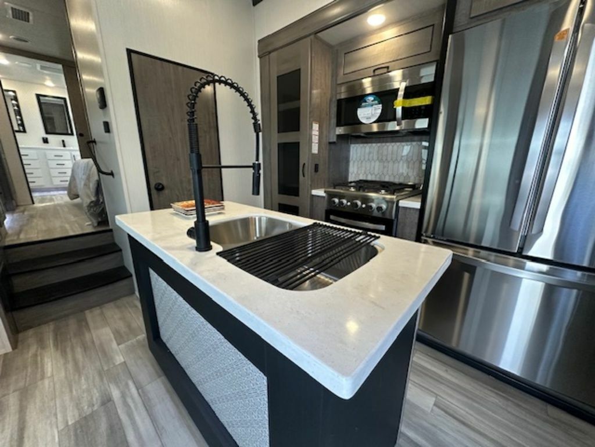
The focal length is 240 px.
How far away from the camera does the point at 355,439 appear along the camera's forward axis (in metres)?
0.62

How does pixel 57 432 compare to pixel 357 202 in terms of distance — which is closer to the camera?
pixel 57 432

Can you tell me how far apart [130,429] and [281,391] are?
1.15 metres

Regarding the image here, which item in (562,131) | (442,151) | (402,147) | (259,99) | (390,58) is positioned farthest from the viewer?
(259,99)

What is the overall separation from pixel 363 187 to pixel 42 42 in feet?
17.9

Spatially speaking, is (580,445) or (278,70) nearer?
(580,445)

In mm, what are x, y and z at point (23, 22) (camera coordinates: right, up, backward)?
(-3607, 2643, -3203)

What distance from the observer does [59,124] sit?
6.27 metres

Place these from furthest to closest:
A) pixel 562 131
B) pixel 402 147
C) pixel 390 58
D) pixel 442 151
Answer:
1. pixel 402 147
2. pixel 390 58
3. pixel 442 151
4. pixel 562 131

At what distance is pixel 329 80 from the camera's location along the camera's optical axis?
2.33m

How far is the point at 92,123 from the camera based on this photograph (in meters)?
2.54

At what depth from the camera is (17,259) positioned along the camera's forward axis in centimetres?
218

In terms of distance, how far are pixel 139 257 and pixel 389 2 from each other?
2273 mm

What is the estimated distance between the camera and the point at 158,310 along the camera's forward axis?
133cm

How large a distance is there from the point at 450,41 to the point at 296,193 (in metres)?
1.62

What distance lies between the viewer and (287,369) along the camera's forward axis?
53cm

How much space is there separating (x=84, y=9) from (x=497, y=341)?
3669mm

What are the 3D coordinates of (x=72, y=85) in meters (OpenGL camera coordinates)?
(-4.14, 2.52, -4.47)

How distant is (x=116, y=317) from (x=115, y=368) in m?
0.64

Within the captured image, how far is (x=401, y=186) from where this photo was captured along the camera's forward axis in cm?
212

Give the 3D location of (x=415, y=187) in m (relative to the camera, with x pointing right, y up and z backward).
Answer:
(1.02, 0.31, -2.11)

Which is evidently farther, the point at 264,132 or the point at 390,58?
the point at 264,132

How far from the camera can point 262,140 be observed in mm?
2723
